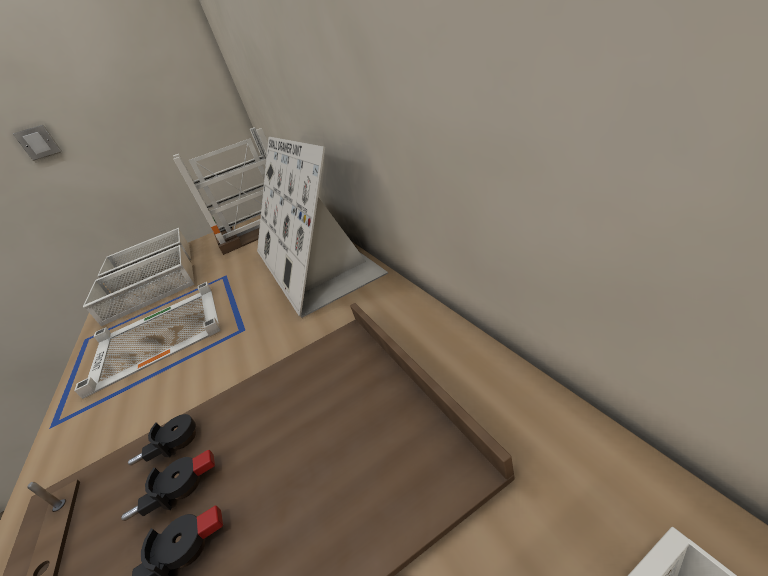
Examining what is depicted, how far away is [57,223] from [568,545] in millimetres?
1669

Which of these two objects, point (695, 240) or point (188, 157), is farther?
point (188, 157)

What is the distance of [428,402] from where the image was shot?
0.45 m

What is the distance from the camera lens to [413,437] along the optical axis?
1.353 feet

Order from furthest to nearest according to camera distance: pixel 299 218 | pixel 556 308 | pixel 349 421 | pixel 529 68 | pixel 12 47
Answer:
pixel 12 47 > pixel 299 218 > pixel 349 421 > pixel 556 308 > pixel 529 68

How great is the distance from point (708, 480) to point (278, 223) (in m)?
0.79

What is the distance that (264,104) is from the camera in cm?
111.8

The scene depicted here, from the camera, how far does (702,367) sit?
0.919 ft

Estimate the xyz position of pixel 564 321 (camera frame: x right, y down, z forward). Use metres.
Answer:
(0.189, 0.035, 0.392)

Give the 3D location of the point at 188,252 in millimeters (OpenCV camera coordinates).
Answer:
(-606, -110, 1161)

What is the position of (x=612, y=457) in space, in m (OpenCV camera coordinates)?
(0.213, 0.158, 0.349)

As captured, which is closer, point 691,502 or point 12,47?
point 691,502

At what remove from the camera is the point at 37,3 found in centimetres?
108.6

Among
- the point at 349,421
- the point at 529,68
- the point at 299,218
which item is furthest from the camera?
the point at 299,218

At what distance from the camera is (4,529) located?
46.9 centimetres

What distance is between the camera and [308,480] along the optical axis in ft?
1.32

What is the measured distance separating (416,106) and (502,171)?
0.488 ft

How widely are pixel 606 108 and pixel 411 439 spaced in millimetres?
350

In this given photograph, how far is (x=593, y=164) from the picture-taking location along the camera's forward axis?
282mm

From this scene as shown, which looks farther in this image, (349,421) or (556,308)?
(349,421)

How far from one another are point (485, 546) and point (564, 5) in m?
0.41

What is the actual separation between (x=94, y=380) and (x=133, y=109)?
40.01 inches

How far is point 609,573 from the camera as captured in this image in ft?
0.92
